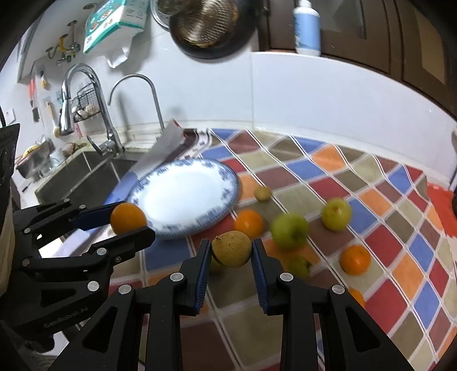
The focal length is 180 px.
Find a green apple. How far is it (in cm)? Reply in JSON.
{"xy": [289, 228], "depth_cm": 19.7}
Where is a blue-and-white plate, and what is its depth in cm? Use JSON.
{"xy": [183, 197], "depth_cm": 31.1}
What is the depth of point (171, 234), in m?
0.24
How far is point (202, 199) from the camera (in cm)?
30.3
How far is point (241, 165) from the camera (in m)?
0.38
